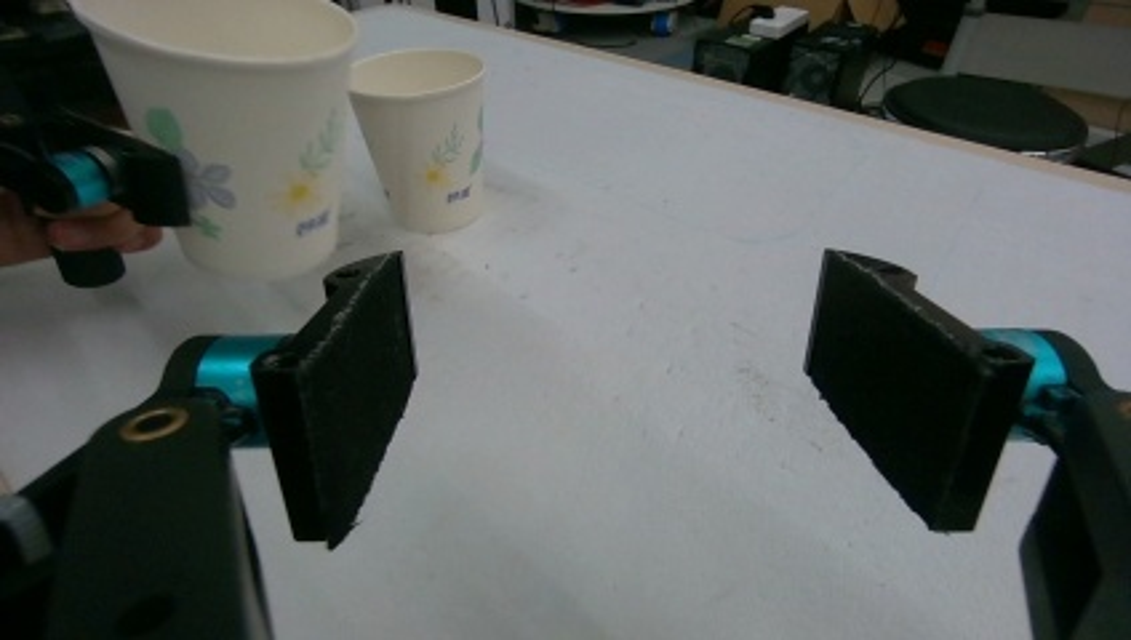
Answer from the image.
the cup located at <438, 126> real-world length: 10 centimeters.
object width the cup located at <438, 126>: 6 centimeters.
